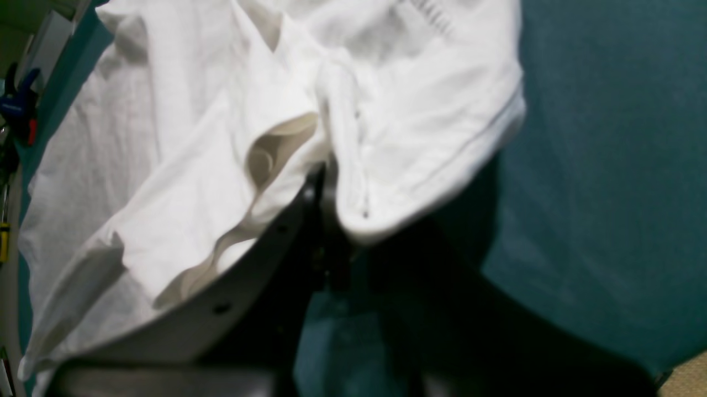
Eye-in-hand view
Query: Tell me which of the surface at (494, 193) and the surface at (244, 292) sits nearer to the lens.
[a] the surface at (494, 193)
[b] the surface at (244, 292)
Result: [b]
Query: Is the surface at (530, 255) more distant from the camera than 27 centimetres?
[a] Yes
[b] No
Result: [b]
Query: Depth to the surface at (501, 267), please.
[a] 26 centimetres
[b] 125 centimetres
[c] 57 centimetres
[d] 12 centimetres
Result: [d]
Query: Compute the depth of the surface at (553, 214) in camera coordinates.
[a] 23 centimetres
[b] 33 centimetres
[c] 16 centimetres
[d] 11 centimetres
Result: [d]
